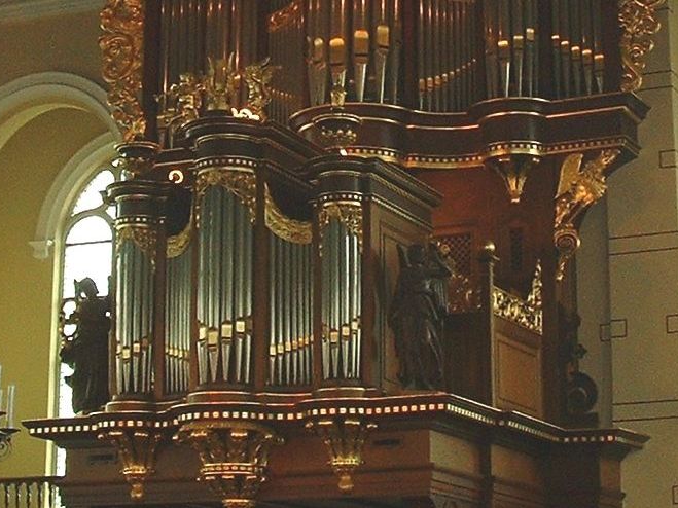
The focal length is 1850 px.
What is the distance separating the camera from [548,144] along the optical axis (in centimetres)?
1353

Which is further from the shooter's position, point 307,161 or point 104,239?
point 104,239

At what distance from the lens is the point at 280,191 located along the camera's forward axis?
1268 centimetres

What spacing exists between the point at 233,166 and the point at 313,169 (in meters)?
0.54

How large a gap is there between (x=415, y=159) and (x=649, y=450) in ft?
9.17

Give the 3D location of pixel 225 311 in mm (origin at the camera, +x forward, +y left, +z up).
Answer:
(12223, 747, -377)

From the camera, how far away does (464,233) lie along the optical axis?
13.9 m

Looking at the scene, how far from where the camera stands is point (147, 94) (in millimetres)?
15016

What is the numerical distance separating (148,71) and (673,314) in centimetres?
467

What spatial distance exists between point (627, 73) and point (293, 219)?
9.44 ft

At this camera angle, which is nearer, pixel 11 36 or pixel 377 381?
pixel 377 381

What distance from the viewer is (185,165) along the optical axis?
13.5m

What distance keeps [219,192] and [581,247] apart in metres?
3.37

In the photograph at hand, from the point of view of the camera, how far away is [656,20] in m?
14.0

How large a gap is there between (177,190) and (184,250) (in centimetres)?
58

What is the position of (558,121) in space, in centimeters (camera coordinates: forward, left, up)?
(1353, -161, 97)

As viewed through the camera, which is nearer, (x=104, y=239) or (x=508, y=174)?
(x=508, y=174)

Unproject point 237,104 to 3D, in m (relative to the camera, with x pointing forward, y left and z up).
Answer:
(13.84, 0.76, 1.12)

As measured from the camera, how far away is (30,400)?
63.2 ft

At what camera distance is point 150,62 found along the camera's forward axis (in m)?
15.1

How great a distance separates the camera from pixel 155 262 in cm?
1278
